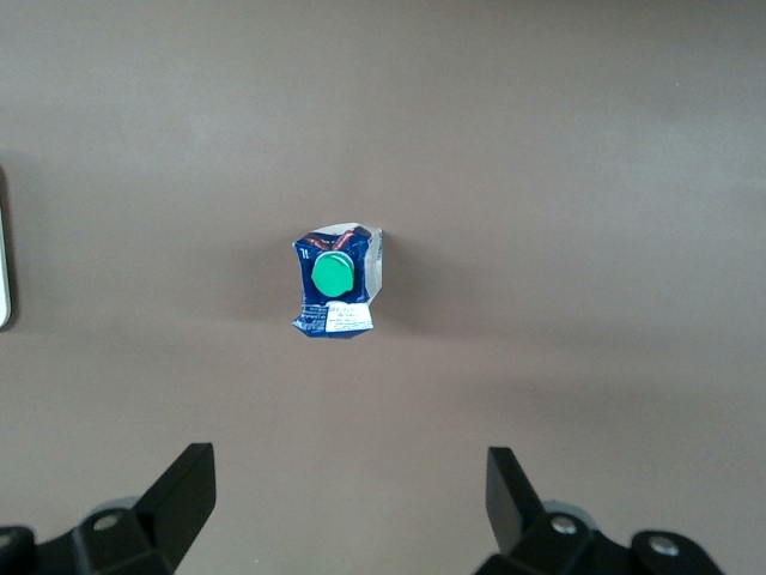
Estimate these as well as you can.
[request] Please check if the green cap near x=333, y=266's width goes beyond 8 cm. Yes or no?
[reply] No
